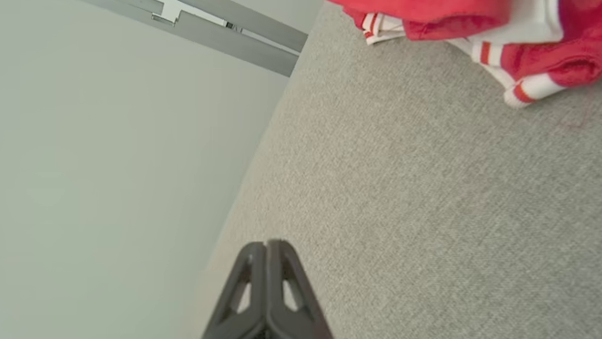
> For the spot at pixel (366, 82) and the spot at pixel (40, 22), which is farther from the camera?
The spot at pixel (40, 22).
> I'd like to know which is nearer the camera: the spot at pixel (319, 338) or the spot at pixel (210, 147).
The spot at pixel (319, 338).
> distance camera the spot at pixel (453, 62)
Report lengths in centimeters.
23.2 centimeters.
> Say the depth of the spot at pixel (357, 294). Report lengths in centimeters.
24.4 centimeters.
